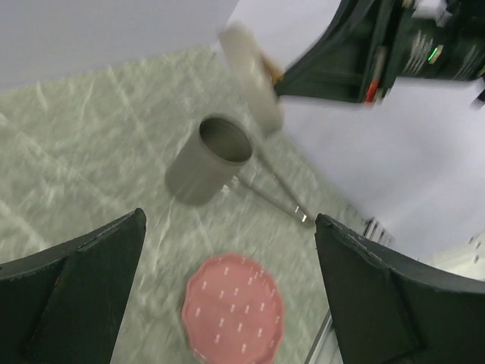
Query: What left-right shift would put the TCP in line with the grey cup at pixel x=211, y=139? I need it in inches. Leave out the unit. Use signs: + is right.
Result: -2.2
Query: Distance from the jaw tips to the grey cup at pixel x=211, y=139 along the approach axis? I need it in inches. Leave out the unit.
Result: 13.0
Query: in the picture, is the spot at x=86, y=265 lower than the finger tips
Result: yes
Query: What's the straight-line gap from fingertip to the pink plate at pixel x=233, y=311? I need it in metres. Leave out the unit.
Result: 0.409
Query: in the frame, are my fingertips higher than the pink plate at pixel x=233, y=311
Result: yes
